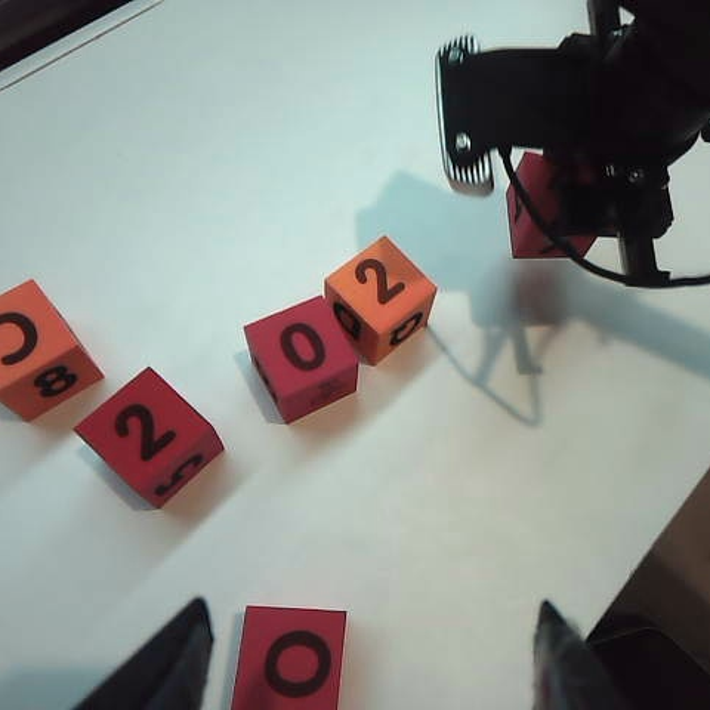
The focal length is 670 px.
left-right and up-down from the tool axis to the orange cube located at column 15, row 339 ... 22cm to the left, 9cm down
